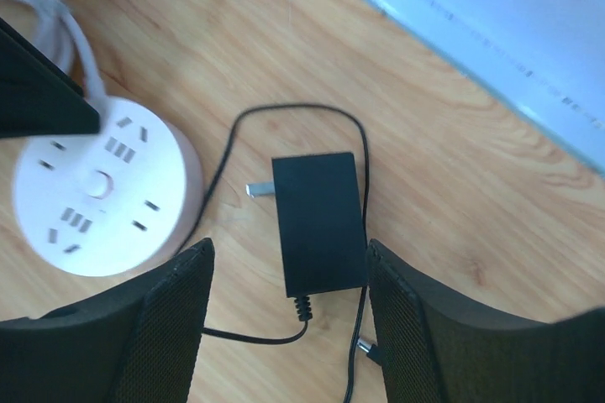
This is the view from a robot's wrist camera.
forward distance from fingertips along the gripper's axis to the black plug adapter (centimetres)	2.4
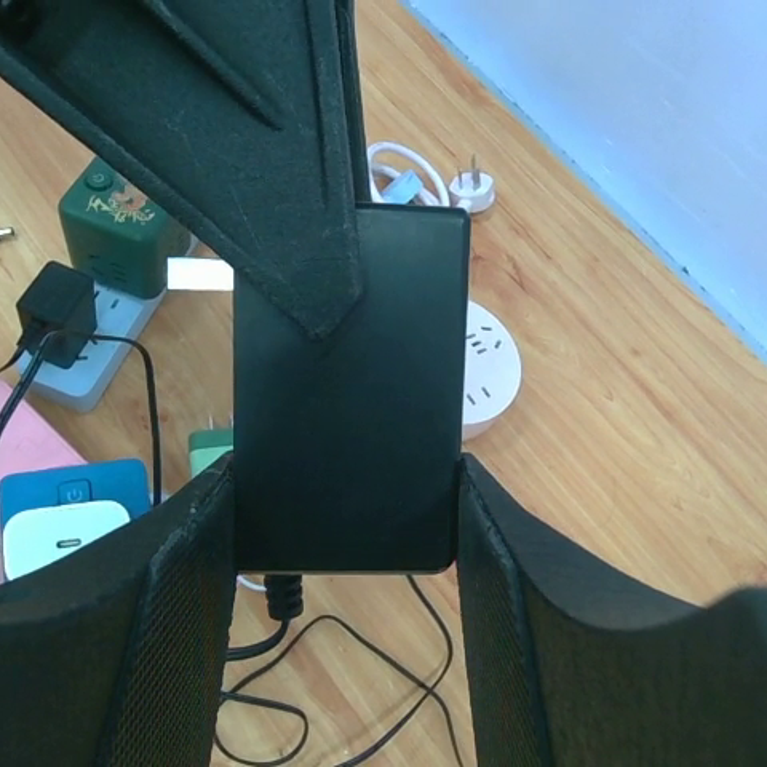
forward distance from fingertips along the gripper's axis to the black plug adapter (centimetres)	17.4
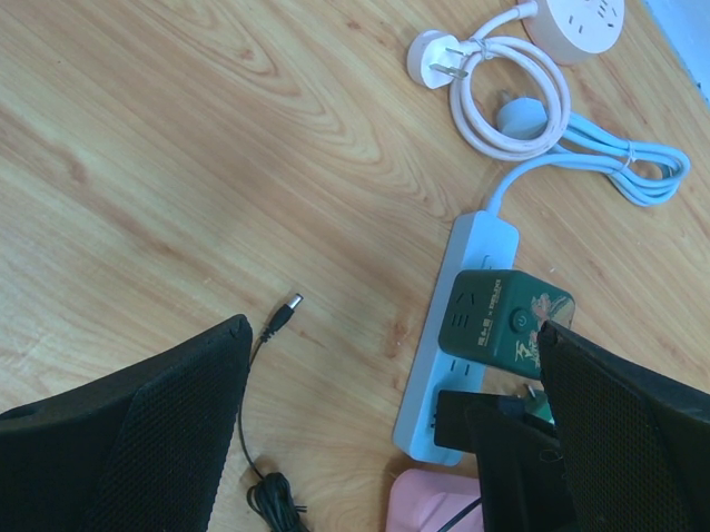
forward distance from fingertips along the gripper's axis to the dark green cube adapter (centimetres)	7.8
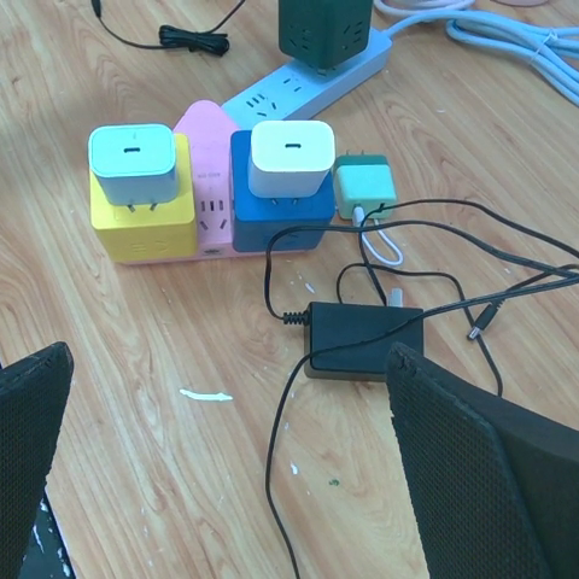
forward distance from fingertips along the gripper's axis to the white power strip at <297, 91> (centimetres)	31.8
